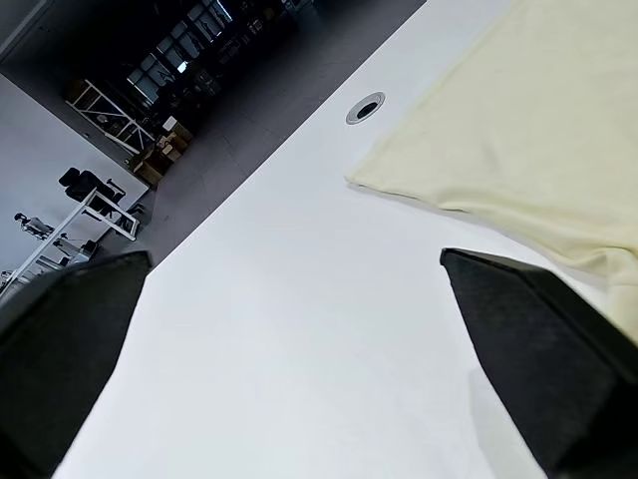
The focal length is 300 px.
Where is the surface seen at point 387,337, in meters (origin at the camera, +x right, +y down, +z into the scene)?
(0.051, 0.062, 0.221)

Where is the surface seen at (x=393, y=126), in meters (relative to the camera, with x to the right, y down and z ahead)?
(0.106, -0.176, 0.421)

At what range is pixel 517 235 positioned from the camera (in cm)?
20.7

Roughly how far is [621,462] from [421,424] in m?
0.147

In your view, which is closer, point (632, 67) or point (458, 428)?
point (458, 428)

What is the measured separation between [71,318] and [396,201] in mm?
291

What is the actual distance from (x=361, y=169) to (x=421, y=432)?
314 mm

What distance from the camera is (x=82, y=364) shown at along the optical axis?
0.069 m

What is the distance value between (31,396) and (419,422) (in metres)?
0.177

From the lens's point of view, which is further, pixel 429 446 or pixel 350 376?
pixel 350 376

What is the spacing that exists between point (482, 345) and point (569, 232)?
0.156m

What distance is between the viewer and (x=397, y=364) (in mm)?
203

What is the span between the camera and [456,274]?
93 millimetres

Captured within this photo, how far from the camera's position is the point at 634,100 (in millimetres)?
214

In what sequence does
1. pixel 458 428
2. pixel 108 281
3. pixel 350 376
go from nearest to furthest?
pixel 108 281 → pixel 458 428 → pixel 350 376

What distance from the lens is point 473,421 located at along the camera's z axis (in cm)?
15.7

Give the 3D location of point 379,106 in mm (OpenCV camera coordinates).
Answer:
(101, -237, 491)

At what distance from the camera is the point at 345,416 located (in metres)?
0.202

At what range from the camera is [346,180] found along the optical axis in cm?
40.8

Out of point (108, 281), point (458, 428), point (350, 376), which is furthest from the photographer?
point (350, 376)

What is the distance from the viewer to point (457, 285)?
9.3 centimetres

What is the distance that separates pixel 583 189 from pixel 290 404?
10.08 inches

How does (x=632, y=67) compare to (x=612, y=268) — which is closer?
(x=612, y=268)
